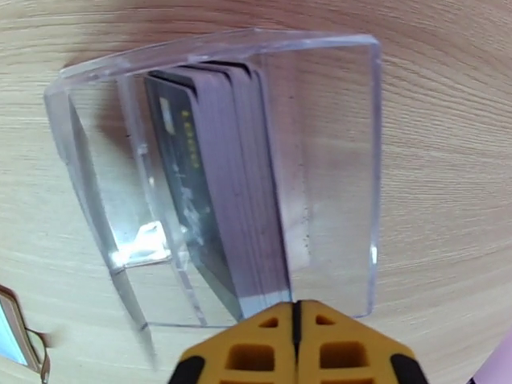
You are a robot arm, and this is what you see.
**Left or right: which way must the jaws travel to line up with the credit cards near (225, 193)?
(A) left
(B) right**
A

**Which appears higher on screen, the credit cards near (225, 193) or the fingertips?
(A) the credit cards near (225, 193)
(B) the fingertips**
A

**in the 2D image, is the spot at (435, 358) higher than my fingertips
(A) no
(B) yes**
A

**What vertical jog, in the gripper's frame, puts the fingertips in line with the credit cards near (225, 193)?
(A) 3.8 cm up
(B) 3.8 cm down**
A

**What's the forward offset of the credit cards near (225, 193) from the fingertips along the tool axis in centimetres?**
0.8 cm

